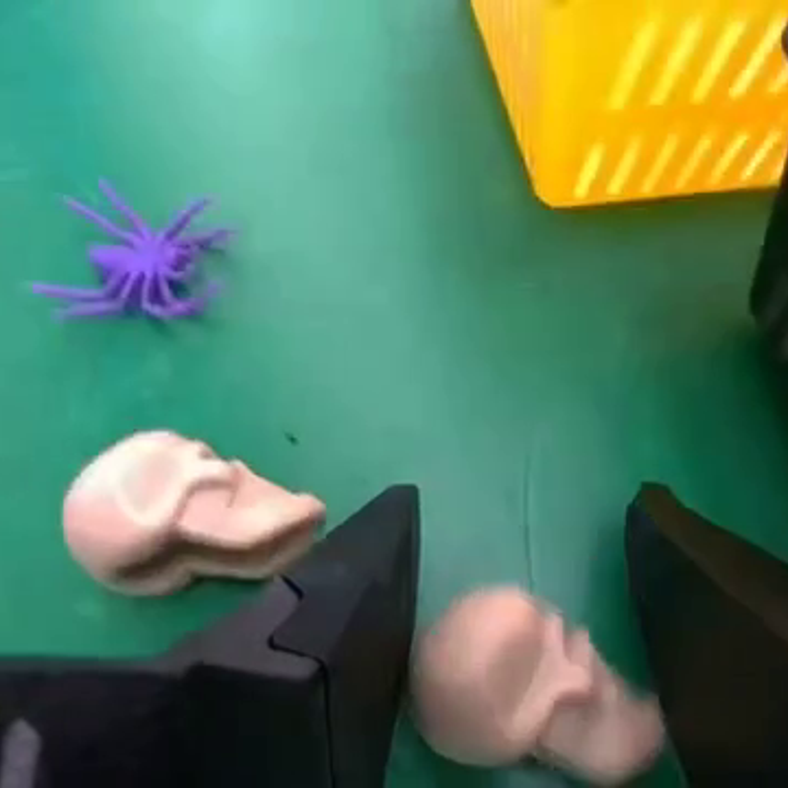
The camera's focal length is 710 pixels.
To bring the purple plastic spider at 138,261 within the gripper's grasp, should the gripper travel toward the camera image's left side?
yes

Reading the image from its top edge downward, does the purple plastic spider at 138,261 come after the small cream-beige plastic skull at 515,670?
no

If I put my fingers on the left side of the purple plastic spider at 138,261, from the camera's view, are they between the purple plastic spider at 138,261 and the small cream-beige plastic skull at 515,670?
no

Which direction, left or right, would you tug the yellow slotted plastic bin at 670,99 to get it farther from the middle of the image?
right

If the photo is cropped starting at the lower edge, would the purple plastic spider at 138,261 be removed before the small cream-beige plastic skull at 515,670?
no

